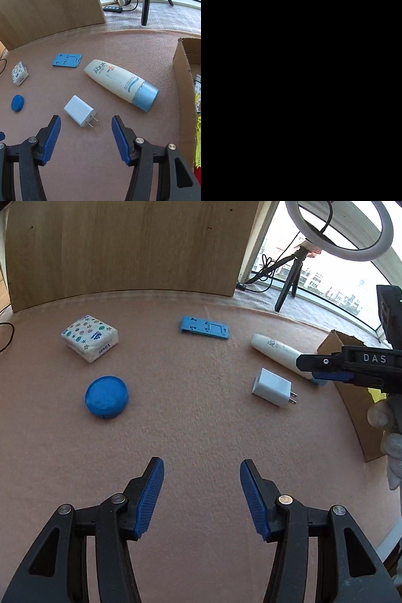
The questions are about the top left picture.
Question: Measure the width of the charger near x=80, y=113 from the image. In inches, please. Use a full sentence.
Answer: A grasp on the charger near x=80, y=113 requires a jaw opening of about 1.4 inches.

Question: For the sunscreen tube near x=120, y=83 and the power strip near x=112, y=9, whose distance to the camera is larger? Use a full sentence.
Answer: Measured from the camera, the farther of the sunscreen tube near x=120, y=83 and the power strip near x=112, y=9 is the power strip.

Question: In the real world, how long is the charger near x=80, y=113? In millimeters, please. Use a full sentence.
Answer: The true length of the charger near x=80, y=113, not its pixel size, is 51 millimeters.

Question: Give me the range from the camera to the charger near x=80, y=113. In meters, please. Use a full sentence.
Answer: Seen from the camera, the charger near x=80, y=113 lies at a depth of 0.184 meters.

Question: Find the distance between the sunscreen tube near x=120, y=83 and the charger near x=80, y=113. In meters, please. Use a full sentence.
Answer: Measured point to point, the sunscreen tube near x=120, y=83 and the charger near x=80, y=113 are 0.080 meters apart.

